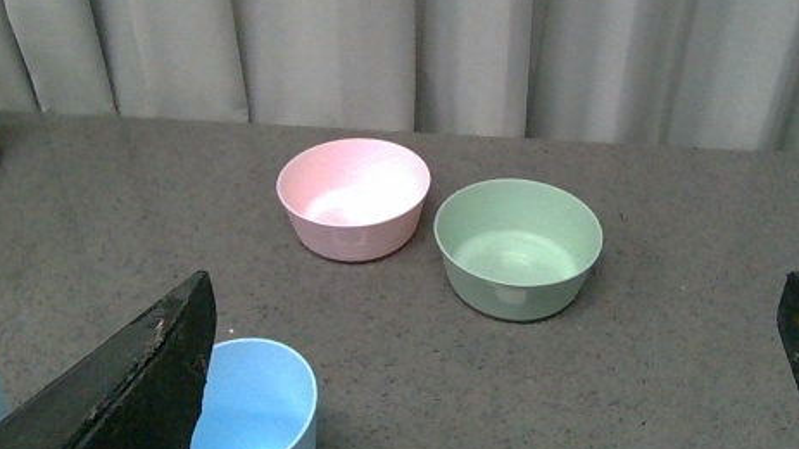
1. From the tips of the fingers, how far is it to the round pale green plastic bowl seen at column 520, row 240?
Approximately 445 millimetres.
